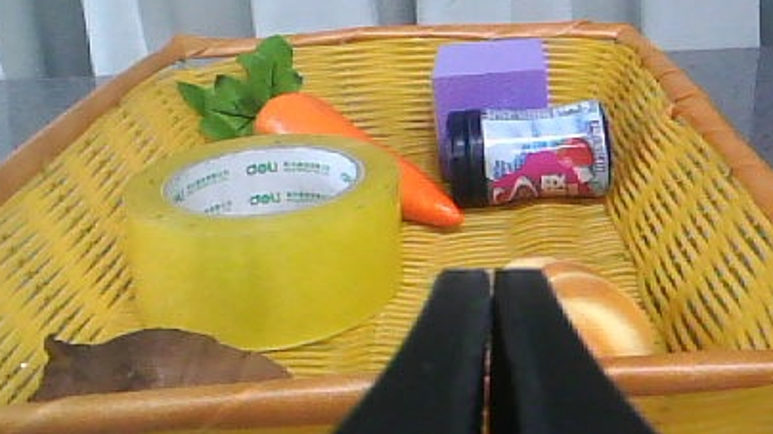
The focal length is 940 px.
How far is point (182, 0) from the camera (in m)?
0.762
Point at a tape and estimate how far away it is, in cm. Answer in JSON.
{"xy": [263, 245], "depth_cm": 34.1}
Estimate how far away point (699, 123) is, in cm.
40.6
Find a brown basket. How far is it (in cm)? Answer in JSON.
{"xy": [766, 316], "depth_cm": 28.3}
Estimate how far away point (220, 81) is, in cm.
54.6
